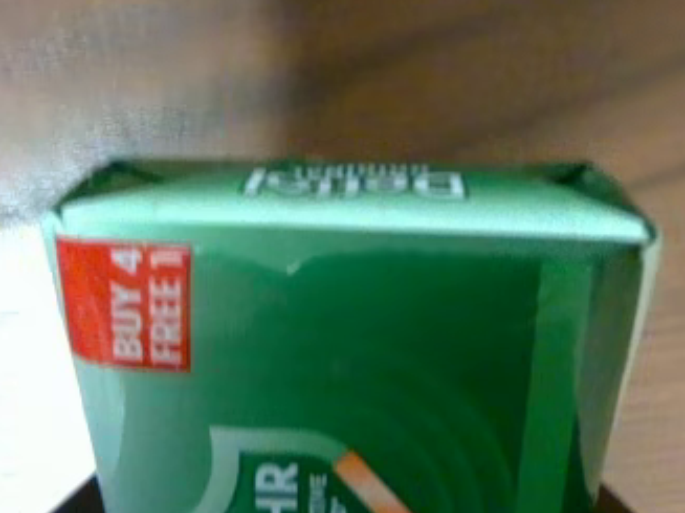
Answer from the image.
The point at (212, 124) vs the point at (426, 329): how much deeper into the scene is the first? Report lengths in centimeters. Approx. 5.8 cm
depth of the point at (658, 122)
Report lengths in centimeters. Approx. 11.9 cm
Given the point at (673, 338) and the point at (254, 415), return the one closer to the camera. The point at (254, 415)
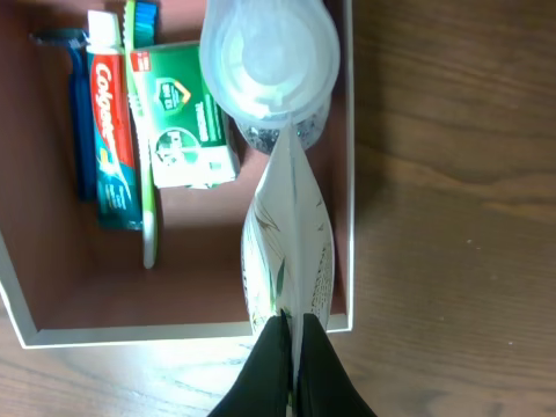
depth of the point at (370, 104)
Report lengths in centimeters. Approx. 25.6 cm
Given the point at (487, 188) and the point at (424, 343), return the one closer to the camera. The point at (487, 188)
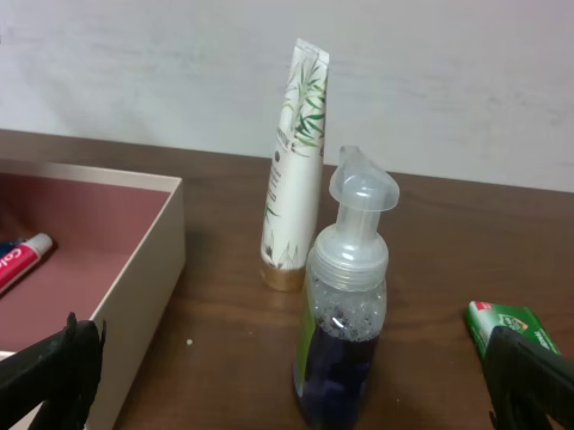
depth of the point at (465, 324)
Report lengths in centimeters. Approx. 34.7 cm
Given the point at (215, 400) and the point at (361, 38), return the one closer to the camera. The point at (215, 400)
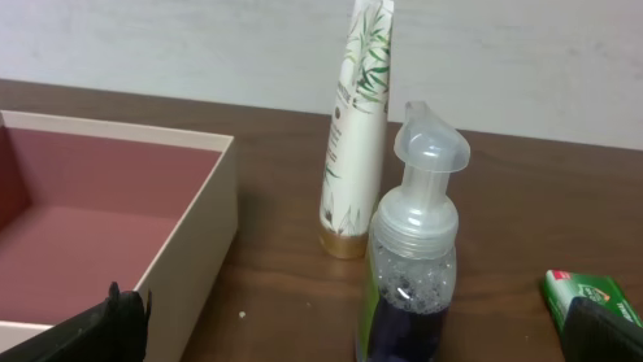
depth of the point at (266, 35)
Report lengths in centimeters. Approx. 57.7 cm
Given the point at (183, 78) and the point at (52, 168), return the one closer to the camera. The point at (52, 168)
